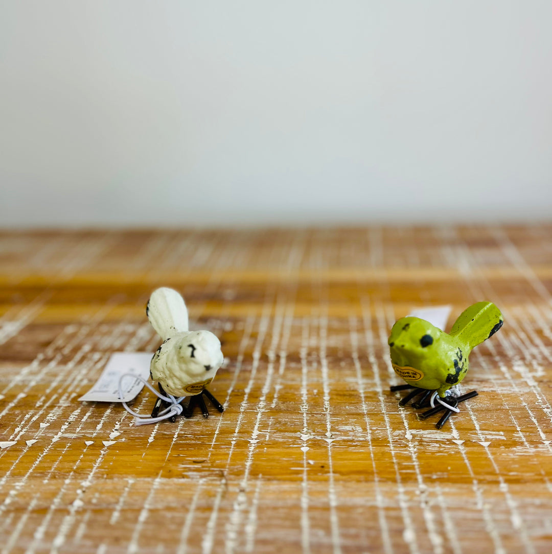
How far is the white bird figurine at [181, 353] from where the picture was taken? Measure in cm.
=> The white bird figurine at [181, 353] sits about 36.6 cm away.
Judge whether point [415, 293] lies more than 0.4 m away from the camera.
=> Yes.
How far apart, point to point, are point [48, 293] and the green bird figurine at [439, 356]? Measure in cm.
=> Looks like 27.4 cm.
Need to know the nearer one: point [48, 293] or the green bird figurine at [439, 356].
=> The green bird figurine at [439, 356], by the look of it.
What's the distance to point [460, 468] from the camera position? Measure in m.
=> Around 0.355 m.
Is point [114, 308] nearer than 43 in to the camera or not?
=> Yes.
